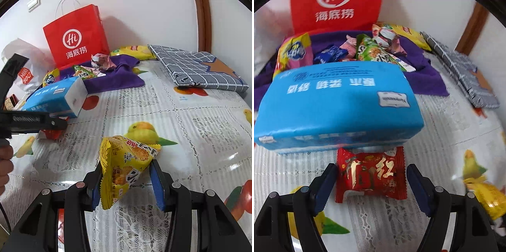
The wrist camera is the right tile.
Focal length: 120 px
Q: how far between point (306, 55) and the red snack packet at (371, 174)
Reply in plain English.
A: The segment joining point (306, 55) and the red snack packet at (371, 174) has a length of 206 mm.
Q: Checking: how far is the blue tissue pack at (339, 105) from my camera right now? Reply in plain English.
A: The range from the camera to the blue tissue pack at (339, 105) is 83 mm.
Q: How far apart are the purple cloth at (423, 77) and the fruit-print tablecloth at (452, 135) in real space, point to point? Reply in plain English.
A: The real-world distance between the purple cloth at (423, 77) and the fruit-print tablecloth at (452, 135) is approximately 102 mm.
